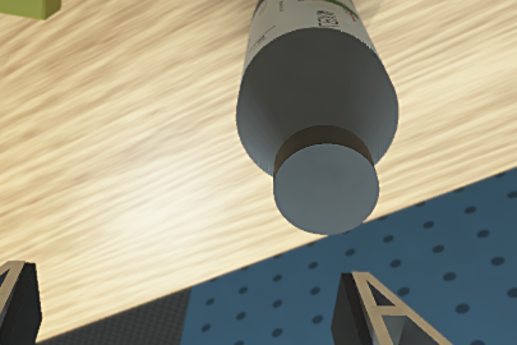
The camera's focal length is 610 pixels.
Question: How far would my fingertips travel in a straight line to get to the surface at (278, 78)? Round it.
Answer: About 4 inches straight-line.

Question: Should the end effector go left or right so it's aligned with the bottle?
Answer: Easy: right.

Question: Please tell me if, in the camera image, the end effector must shift up or down to be aimed at the bottle.
Answer: Up, in the camera frame.

